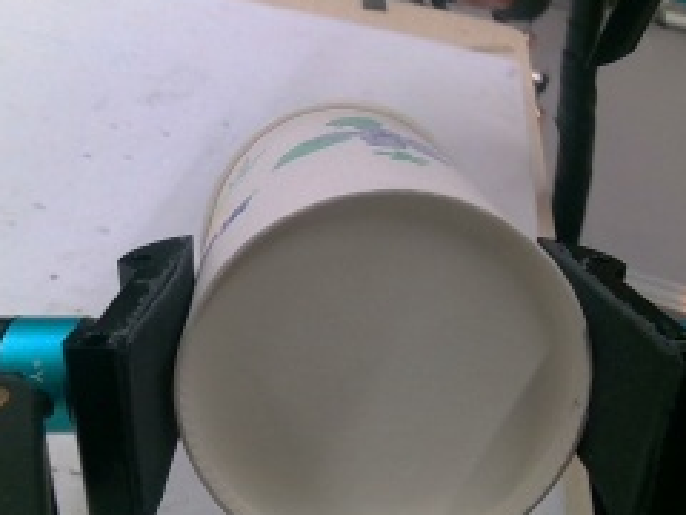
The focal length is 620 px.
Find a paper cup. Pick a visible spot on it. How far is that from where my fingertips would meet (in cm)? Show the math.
Where the fingertips would meet: pixel (361, 317), depth ≈ 11.4 cm
Paper cup: pixel (381, 384), depth ≈ 8.2 cm
Ahead = object depth - fingertip depth = 8.2 - 11.4 = -3.2 cm
Right of the fingertips ≈ 0.0 cm
Down from the fingertips ≈ 0.7 cm
Total distance = √(ahead² + right² + down²) = √((-3.2)² + 0.0² + 0.7²) = 3.3 cm
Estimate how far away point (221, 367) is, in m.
0.08
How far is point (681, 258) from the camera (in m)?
1.27
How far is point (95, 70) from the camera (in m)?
0.36
